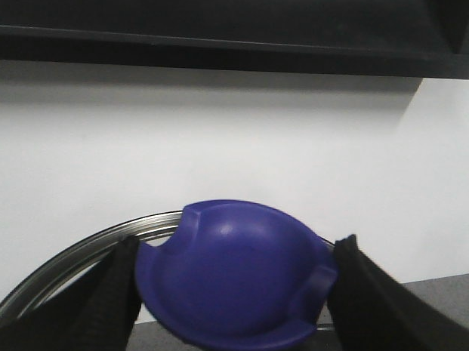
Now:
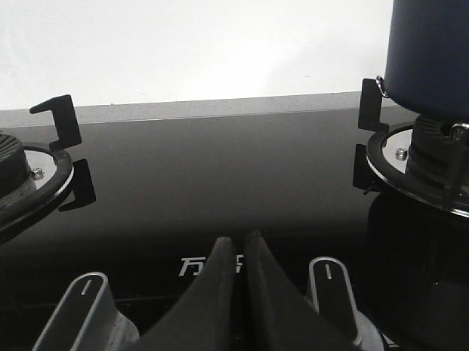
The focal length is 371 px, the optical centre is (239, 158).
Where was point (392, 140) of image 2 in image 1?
out of view
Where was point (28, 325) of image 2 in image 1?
out of view
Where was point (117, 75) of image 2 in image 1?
out of view
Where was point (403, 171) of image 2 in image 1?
out of view
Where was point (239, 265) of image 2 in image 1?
on the gripper
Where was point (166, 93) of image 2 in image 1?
out of view
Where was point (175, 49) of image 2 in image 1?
out of view
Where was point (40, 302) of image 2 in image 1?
out of view
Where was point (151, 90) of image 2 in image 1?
out of view
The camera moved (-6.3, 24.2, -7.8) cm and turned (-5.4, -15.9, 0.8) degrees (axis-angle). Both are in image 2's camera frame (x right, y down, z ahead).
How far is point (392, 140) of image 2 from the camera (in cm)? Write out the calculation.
In image 1: out of view, so can't triangulate
Estimated depth ~ 33.9 cm
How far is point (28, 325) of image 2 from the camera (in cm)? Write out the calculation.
In image 1: out of view, so can't triangulate
Estimated depth ~ 19.2 cm
